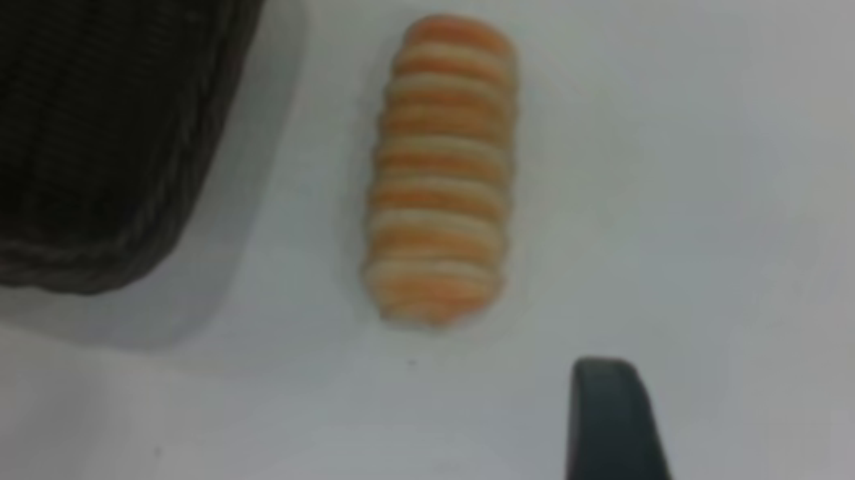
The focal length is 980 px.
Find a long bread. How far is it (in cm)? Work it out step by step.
Position in the image: (440, 188)
Opposite edges: (428, 325), (459, 17)
Span in pixels = √((459 − 428)² + (325 − 17)²) = 310 px
True span ≈ 14.1 cm
Depth = focal length × true span ÷ span in pixels = 980 × 14.1 ÷ 310 = 44.6 cm
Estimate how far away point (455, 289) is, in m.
0.403
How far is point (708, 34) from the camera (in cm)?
50.1
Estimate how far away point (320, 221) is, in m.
0.448
